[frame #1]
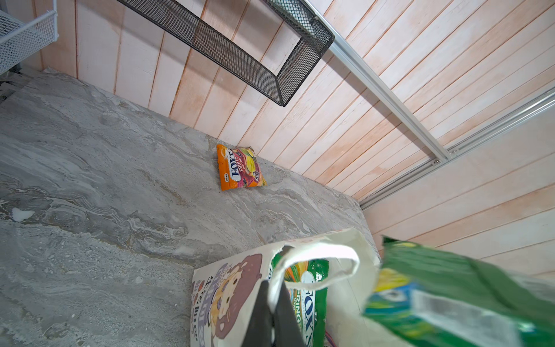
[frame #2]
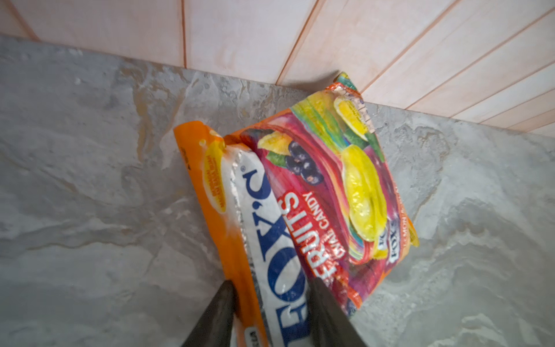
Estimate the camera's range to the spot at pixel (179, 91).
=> Looking through the camera, the spot at pixel (179, 91) is about 12.0 centimeters away.
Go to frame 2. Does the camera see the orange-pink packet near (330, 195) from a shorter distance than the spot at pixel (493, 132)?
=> yes
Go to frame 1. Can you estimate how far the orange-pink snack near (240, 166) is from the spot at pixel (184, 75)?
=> distance from the spot at pixel (184, 75) to the orange-pink snack near (240, 166) is roughly 24.1 centimeters
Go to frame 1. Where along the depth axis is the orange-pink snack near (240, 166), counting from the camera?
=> By my estimate, the orange-pink snack near (240, 166) is 53.5 centimeters from the camera.
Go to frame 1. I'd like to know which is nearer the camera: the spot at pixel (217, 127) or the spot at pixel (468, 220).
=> Comparing the spot at pixel (217, 127) and the spot at pixel (468, 220), the smaller distance from the camera belongs to the spot at pixel (217, 127).
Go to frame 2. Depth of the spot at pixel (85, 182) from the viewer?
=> By my estimate, the spot at pixel (85, 182) is 9.4 centimeters from the camera.
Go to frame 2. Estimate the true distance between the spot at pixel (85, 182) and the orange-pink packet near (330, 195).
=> From the spot at pixel (85, 182) to the orange-pink packet near (330, 195) it is 11.9 centimeters.
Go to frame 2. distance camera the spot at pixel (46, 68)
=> The camera's distance to the spot at pixel (46, 68) comes out to 9.8 centimeters.
